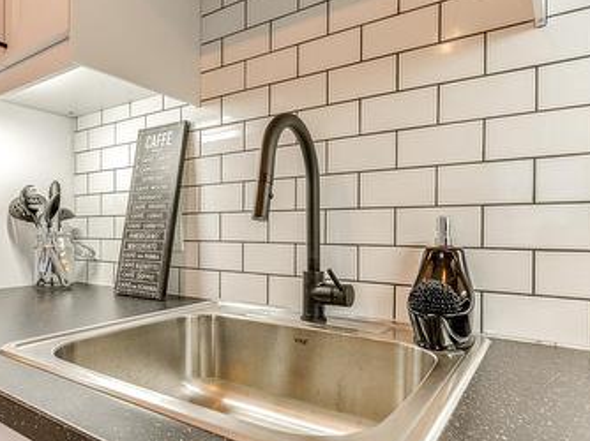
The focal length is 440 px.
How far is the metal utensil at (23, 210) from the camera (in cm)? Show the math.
Endpoints: (9, 204), (34, 218)
True size ≈ 9.6 cm
Size in pixels = √((34 - 9)² + (218 - 204)²) = 29 px
Depth = focal length · true size / size in pixels = 440 · 9.6 / 29 = 145.7 cm
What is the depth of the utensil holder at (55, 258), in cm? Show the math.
Endpoints: (54, 229), (54, 286)
True size ≈ 18.8 cm
Size in pixels = 286 - 229 = 57 px
Depth = focal length · true size / size in pixels = 440 · 18.8 / 57 = 145.1 cm
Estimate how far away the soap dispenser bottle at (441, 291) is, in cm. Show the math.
Endpoints: (441, 216), (441, 350)
True size ≈ 21.3 cm
Size in pixels = 350 - 216 = 134 px
Depth = focal length · true size / size in pixels = 440 · 21.3 / 134 = 69.9 cm
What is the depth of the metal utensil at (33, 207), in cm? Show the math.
Endpoints: (33, 185), (33, 223)
True size ≈ 12.5 cm
Size in pixels = 223 - 185 = 38 px
Depth = focal length · true size / size in pixels = 440 · 12.5 / 38 = 144.7 cm
